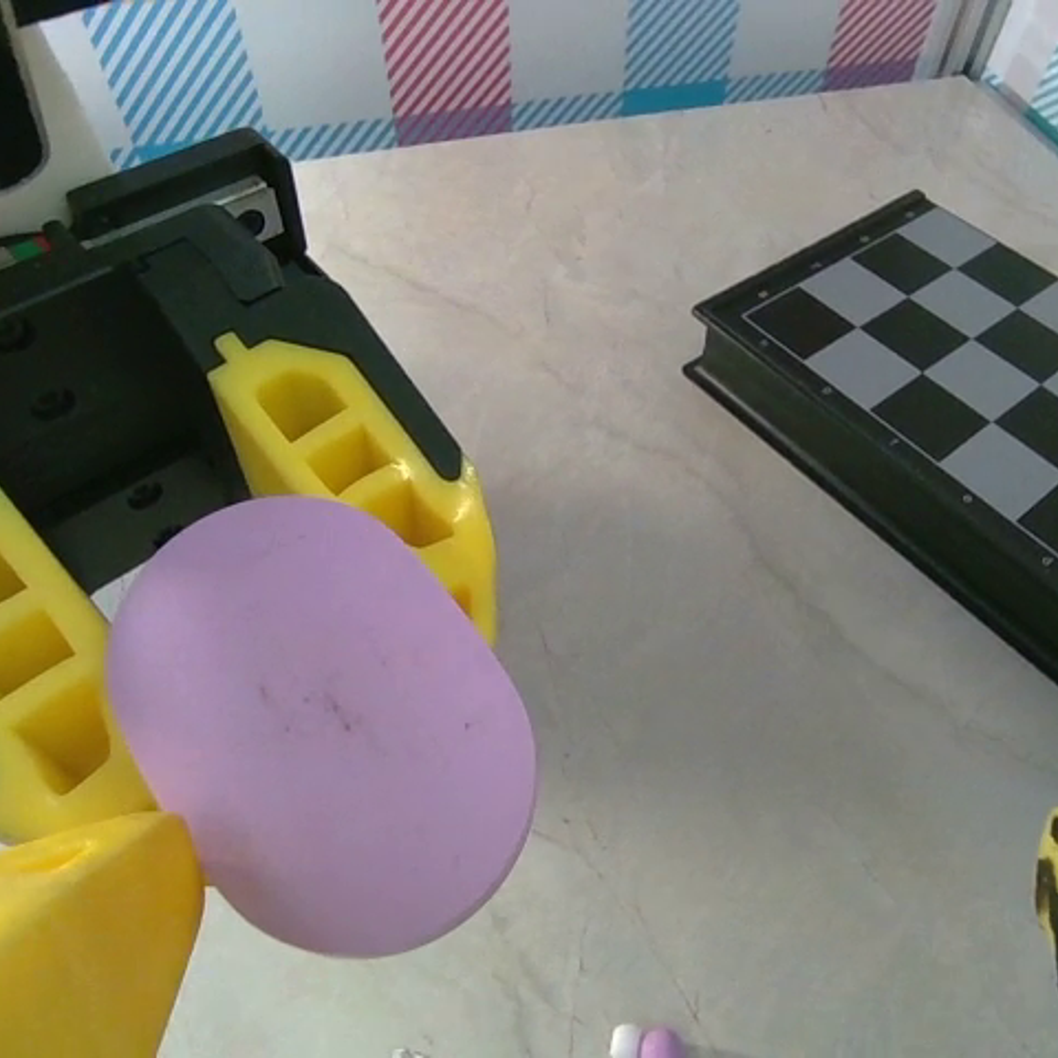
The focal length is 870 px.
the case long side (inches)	2
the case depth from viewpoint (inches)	4
